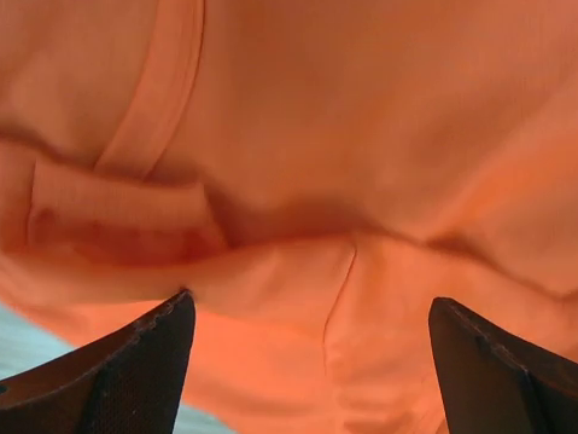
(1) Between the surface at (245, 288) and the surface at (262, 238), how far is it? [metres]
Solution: About 0.021 m apart.
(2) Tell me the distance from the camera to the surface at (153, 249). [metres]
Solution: 0.176 m, roughly.
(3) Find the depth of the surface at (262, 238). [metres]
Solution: 0.187 m, roughly.
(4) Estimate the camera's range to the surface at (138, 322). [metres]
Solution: I'd estimate 0.121 m.
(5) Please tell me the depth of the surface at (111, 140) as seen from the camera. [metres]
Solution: It's 0.156 m away.
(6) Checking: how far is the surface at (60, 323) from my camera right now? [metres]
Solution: The surface at (60, 323) sits about 0.188 m away.
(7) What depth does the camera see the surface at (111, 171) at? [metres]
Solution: Looks like 0.162 m.
